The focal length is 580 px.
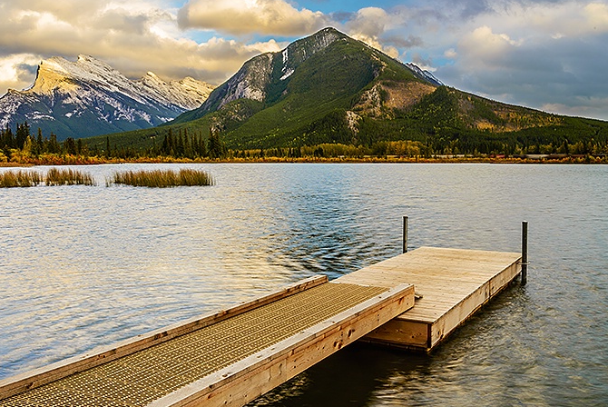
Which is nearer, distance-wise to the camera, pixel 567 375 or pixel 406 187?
pixel 567 375

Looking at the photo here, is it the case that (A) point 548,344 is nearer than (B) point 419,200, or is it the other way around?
(A) point 548,344

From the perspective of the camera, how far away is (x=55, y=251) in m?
24.2

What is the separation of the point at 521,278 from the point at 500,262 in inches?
58.9

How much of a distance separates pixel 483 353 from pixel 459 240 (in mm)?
16232

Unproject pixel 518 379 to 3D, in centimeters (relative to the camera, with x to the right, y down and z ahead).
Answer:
(397, 325, 1078)

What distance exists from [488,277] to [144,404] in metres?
11.3

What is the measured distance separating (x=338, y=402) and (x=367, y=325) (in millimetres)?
1518

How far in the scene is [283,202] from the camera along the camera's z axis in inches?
1925

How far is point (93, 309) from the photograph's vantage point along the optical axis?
598 inches

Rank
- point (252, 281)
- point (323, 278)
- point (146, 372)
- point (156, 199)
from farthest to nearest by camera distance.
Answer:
point (156, 199) > point (252, 281) > point (323, 278) > point (146, 372)

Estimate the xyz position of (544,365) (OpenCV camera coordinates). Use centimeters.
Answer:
(472, 319, 1147)

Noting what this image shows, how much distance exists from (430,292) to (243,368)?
7.63 meters

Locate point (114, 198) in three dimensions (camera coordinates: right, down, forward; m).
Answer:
(-16.29, -0.43, 49.66)

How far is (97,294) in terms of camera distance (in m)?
16.7

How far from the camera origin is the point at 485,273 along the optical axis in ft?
53.5

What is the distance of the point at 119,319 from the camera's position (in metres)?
14.3

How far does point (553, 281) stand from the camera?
19035 millimetres

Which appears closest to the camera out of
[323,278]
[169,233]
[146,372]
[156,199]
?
[146,372]

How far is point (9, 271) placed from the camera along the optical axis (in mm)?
19904

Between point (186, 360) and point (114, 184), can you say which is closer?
point (186, 360)

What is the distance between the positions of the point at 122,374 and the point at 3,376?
4.27 meters

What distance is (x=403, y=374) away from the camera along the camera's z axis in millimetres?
10930
